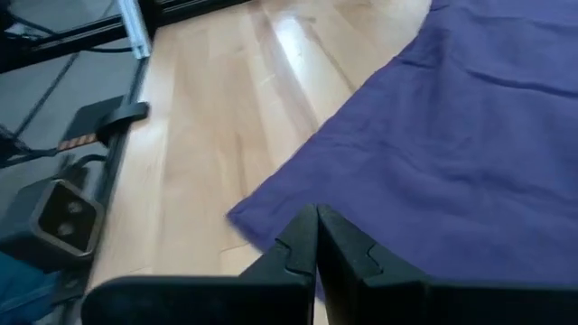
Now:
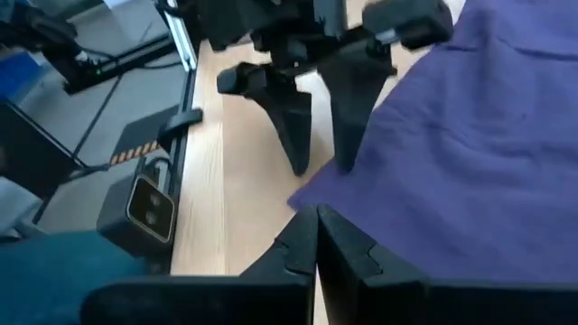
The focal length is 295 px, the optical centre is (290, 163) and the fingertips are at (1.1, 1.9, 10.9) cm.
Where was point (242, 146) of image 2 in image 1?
[187, 149]
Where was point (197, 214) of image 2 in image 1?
[126, 223]
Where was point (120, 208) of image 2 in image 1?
[24, 219]
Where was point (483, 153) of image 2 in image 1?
[429, 177]
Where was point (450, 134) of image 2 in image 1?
[398, 154]
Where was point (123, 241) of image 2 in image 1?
[26, 255]
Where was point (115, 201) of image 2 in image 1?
[20, 210]
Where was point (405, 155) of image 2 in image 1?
[352, 172]
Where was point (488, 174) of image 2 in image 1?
[431, 199]
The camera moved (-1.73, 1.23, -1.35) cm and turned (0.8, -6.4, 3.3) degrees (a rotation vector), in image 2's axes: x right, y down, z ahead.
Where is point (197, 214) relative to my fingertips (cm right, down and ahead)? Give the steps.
In image 1: (126, 223)
Lens distortion: small
With the camera's turn undone = (126, 223) rotated by (-0.8, 6.4, -3.3) degrees = (170, 232)
Parallax in x = 170 − 197 = -27 px
Pixels from centre = 170 − 290 = -120 px
Depth = (focal length × move right − pixels from centre × move ahead) ÷ parallax = (295 × (-1.73) − (-120) × (-1.35)) ÷ (-27) = (-510.35 − 162) ÷ (-27) = -672.35 ÷ (-27) = 24.9 cm
Right of the camera = (x − centre x) × depth ÷ focal length = (197 − 290) × 24.9 ÷ 295 = -7.8 cm
Down from the camera = (y − centre y) × depth ÷ focal length = (214 − 163) × 24.9 ÷ 295 = 4.3 cm
Offset = (right, down, depth) − fingertips = (-7.8, 4.3, 24.9) − (1.1, 1.9, 10.9) = (-8.9, 2.4, 14.0) cm
Between the fingers? no
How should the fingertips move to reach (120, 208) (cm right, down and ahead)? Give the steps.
In image 1: (24, 219)
Lens distortion: small
With the camera's turn undone = (24, 219) rotated by (-0.8, 6.4, -3.3) degrees = (81, 231)
Parallax in x = 81 − 120 = -39 px
Pixels from centre = 81 − 290 = -209 px
Depth = (focal length × move right − pixels from centre × move ahead) ÷ parallax = (295 × (-1.73) − (-209) × (-1.35)) ÷ (-39) = (-510.35 − 282.15) ÷ (-39) = -792.5 ÷ (-39) = 20.3 cm
Right of the camera = (x − centre x) × depth ÷ focal length = (120 − 290) × 20.3 ÷ 295 = -11.7 cm
Down from the camera = (y − centre y) × depth ÷ focal length = (208 − 163) × 20.3 ÷ 295 = 3.1 cm
Offset = (right, down, depth) − fingertips = (-11.7, 3.1, 20.3) − (1.1, 1.9, 10.9) = (-12.8, 1.2, 9.4) cm
Between the fingers? no
